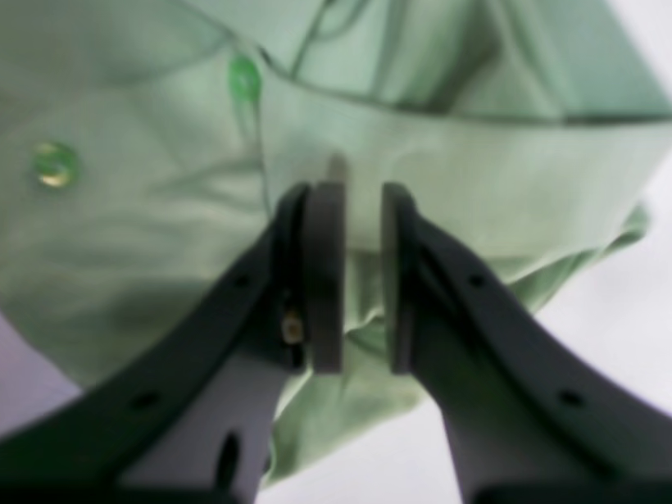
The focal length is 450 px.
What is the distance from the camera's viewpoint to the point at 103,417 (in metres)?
0.057

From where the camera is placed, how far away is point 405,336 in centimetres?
9.8

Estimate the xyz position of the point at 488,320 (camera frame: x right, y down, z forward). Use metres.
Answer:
(0.025, 0.011, 0.071)

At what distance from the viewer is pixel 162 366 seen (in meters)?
0.066

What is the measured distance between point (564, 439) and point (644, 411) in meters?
0.013

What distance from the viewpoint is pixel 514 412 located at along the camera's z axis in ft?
0.197

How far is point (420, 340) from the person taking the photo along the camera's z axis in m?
0.094

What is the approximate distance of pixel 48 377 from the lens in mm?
194

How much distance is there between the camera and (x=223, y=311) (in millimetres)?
78

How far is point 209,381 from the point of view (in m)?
0.063

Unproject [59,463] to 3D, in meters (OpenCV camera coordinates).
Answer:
(-0.029, 0.022, 0.049)

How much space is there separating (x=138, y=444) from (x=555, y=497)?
4.3 centimetres

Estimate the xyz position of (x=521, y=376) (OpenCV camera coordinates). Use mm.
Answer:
(25, 17, 60)

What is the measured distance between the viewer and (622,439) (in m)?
0.050
